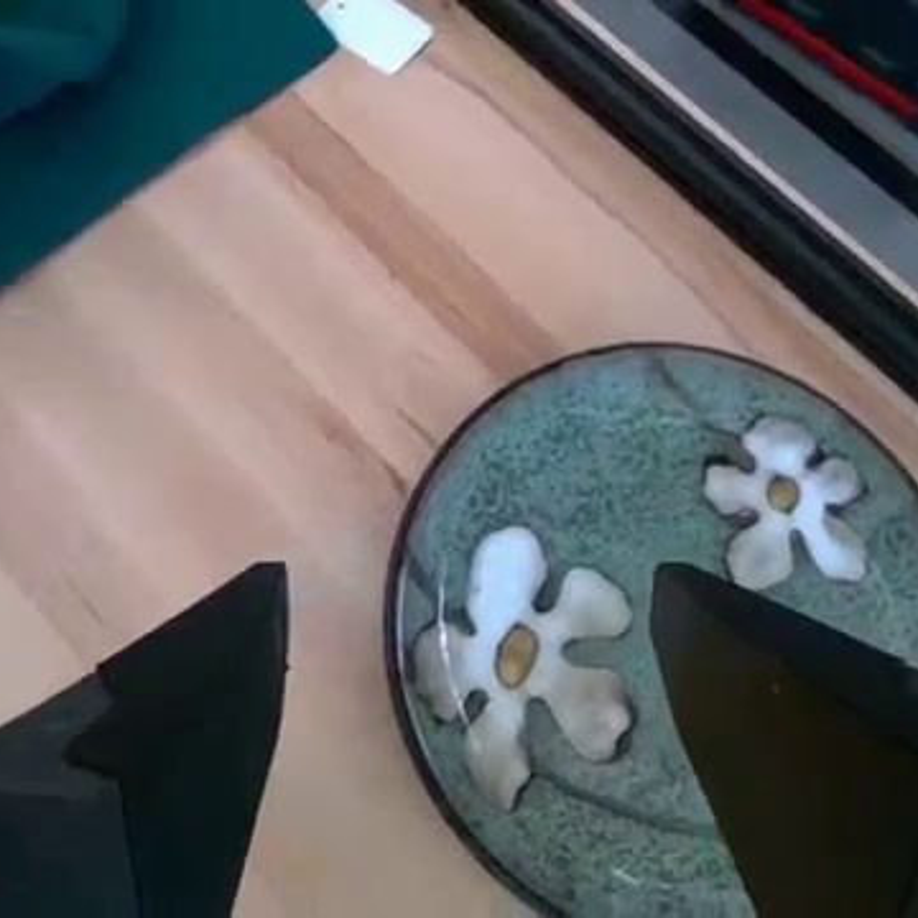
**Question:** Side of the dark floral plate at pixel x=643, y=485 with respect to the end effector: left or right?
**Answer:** From what I can see, right.

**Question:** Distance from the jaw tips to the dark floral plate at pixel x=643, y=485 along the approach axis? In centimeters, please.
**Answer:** 19.5 centimeters or so.

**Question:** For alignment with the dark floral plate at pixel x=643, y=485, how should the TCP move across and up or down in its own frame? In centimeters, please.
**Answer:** Go 8.1 centimeters right and 6.4 centimeters down.

